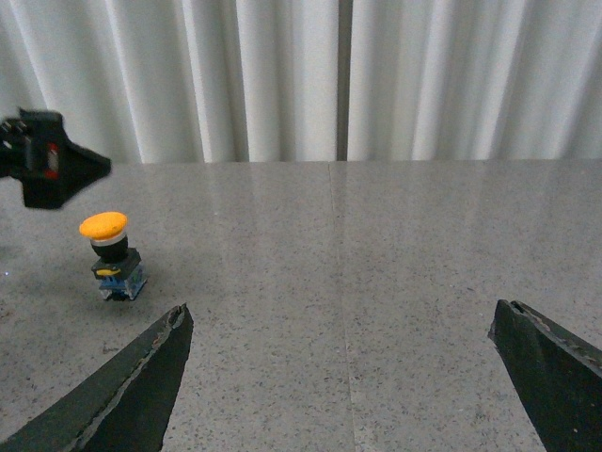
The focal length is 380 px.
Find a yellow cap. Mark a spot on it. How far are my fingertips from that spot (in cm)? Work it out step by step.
Where the fingertips would meet: pixel (330, 314), depth: about 10.0 cm
Yellow cap: pixel (105, 225), depth: about 31.2 cm
Forward = object depth - fingertip depth = 31.2 - 10.0 = 21.2 cm
Right of the fingertips: about -17.2 cm
Down from the fingertips: about -2.7 cm
Distance = sqrt(forward^2 + right^2 + down^2) = sqrt(21.2^2 + (-17.2)^2 + (-2.7)^2) = 27.4 cm
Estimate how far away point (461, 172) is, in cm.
61.1
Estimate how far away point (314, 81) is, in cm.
61.8
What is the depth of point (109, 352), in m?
0.29
